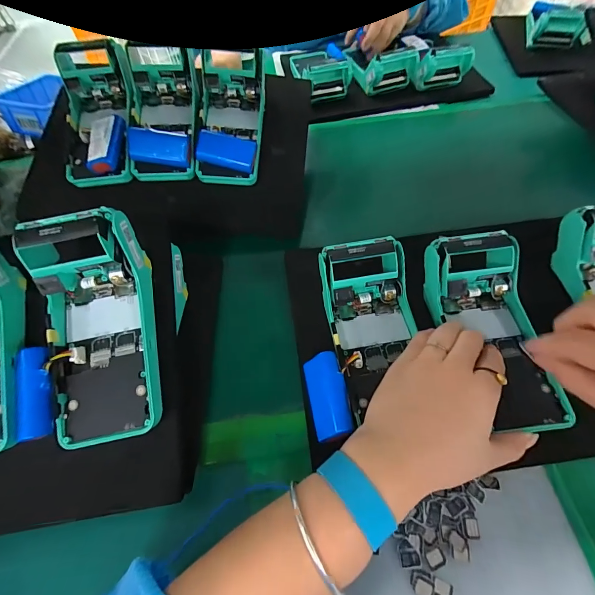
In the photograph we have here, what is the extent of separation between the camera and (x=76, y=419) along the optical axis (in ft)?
0.837

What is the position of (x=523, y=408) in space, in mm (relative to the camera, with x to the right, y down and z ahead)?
(177, 88, 262)

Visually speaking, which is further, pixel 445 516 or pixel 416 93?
pixel 416 93

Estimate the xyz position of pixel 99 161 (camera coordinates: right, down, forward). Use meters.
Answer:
(-0.223, -0.153, 0.374)

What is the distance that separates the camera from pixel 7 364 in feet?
0.852

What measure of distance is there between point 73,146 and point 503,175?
65.2 centimetres

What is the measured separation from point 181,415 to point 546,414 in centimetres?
29.3

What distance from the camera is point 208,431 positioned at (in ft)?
0.958

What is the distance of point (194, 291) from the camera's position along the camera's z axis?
0.366m

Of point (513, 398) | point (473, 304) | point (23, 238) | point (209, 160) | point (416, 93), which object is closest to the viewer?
point (23, 238)

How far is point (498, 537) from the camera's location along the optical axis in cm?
25.3

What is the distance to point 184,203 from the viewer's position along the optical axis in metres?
0.401

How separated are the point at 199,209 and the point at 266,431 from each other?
0.890 ft

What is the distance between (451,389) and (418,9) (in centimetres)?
69.7

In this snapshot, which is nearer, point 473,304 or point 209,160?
point 473,304

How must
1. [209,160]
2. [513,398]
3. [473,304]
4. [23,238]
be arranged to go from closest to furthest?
[23,238] → [513,398] → [473,304] → [209,160]

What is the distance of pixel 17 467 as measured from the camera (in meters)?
0.328

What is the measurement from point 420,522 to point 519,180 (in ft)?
1.838

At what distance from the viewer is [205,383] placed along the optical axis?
310mm

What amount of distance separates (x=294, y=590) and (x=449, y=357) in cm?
17.8

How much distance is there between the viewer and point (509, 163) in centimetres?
56.6

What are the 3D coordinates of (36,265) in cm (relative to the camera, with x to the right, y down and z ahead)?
(-19.9, -2.5, 25.3)

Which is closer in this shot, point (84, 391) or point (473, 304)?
point (84, 391)
